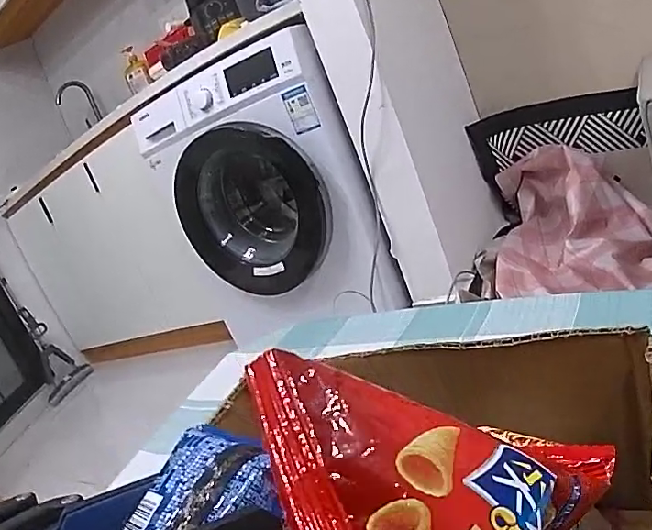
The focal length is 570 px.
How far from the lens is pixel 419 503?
0.091 meters

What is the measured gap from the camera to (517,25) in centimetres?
154.8

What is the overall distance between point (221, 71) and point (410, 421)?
146.1 cm

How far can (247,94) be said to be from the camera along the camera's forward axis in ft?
4.615

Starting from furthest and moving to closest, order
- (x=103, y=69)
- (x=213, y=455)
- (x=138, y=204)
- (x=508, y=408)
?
1. (x=103, y=69)
2. (x=138, y=204)
3. (x=508, y=408)
4. (x=213, y=455)

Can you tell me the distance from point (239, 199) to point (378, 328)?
1201mm

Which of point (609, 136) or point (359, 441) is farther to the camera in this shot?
point (609, 136)

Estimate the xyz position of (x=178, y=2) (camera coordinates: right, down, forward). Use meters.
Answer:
(-0.622, -1.106, 2.077)

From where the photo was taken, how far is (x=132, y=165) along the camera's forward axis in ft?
6.037

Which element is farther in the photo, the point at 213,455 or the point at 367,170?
the point at 367,170

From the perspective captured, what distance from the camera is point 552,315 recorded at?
1.439ft

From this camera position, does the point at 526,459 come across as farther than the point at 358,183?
No

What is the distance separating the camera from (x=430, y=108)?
1458mm

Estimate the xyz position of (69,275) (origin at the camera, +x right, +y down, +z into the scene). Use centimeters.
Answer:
(-115.7, -2.2, 237.0)

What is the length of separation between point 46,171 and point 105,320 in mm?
727

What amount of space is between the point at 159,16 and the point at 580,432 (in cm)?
240.1

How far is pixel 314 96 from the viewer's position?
134.1 cm

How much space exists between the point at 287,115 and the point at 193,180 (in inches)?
14.52

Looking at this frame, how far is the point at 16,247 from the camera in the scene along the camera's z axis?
8.079ft

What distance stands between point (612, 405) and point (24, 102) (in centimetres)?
302.7

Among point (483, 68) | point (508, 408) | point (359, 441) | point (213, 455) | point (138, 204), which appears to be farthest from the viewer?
point (138, 204)

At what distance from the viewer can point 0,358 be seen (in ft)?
7.749

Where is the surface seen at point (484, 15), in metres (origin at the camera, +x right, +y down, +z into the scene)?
(0.437, -0.804, 1.584)
